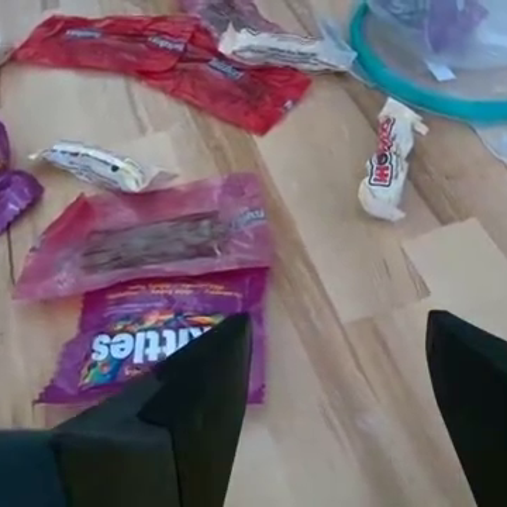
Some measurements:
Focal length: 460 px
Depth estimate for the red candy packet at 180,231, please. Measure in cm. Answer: That's 20.9 cm.
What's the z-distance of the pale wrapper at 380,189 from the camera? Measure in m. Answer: 0.222 m, roughly.
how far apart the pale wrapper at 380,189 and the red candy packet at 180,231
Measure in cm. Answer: About 9.7 cm, straight-line.
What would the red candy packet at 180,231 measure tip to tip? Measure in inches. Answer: It measures roughly 4.2 in.
